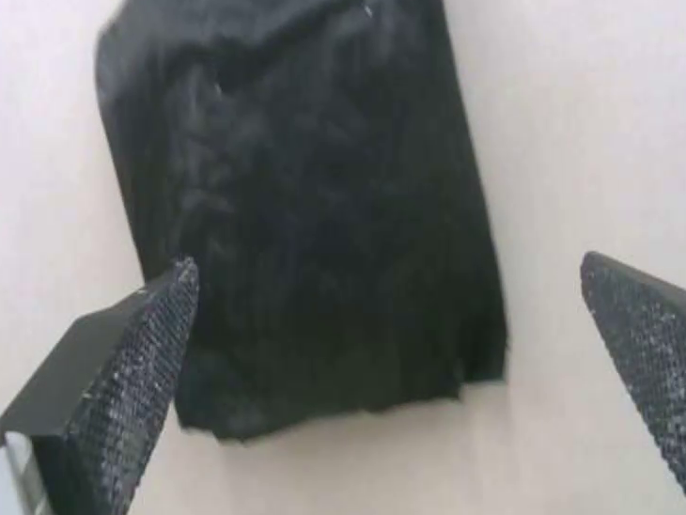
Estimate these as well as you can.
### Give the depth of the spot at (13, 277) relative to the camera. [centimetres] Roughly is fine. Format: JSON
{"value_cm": 54}

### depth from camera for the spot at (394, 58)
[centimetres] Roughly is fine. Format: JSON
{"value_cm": 33}

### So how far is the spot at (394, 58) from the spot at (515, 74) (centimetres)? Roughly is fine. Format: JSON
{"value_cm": 10}

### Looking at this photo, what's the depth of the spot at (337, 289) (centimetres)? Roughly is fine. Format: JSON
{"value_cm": 38}

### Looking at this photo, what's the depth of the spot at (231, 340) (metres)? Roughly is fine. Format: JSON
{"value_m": 0.42}

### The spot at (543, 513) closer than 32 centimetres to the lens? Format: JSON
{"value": false}

